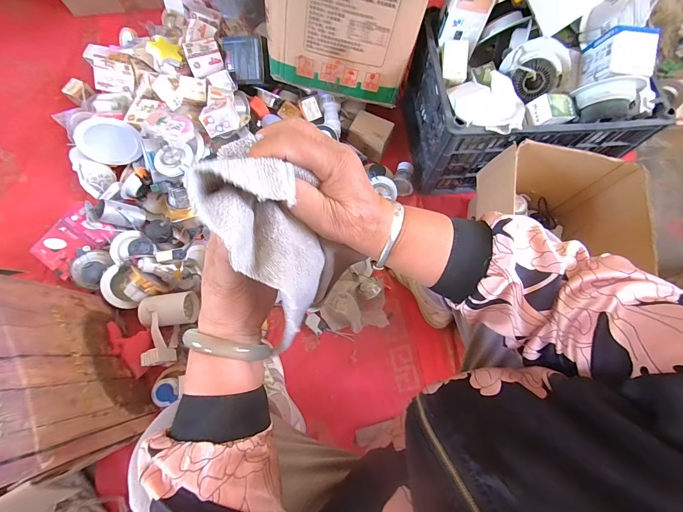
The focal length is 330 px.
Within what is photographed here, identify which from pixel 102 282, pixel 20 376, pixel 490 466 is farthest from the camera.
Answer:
pixel 102 282

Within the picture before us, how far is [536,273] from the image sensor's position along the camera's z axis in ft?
0.90

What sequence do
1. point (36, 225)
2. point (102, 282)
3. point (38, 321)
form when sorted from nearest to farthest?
point (38, 321), point (102, 282), point (36, 225)

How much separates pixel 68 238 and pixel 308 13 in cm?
74.5

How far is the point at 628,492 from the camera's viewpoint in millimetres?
161

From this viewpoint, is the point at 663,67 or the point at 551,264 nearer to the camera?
the point at 551,264

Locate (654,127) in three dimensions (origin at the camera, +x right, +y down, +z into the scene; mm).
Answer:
(691, -284, 692)

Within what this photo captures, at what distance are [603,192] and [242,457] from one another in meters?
0.87

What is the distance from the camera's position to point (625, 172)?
2.153 feet

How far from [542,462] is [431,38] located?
32.44 inches

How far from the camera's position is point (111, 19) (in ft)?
3.62

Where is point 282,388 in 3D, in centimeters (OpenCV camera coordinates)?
(-12.5, 28.3, 71.2)

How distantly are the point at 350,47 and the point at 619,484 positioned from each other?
80.6 cm

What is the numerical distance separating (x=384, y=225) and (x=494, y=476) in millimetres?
184

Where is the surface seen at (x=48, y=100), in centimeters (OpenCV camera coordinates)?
(-88.6, -47.3, 99.1)

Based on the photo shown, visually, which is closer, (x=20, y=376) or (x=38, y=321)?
(x=20, y=376)

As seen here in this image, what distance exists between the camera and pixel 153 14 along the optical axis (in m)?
1.13

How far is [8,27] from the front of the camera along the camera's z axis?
1074 mm

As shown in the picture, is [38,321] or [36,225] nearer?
[38,321]

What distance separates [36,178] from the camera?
3.026 feet

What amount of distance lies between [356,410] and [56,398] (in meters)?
0.55

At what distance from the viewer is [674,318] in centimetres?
20.3

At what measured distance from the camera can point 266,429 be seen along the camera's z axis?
28.4 cm
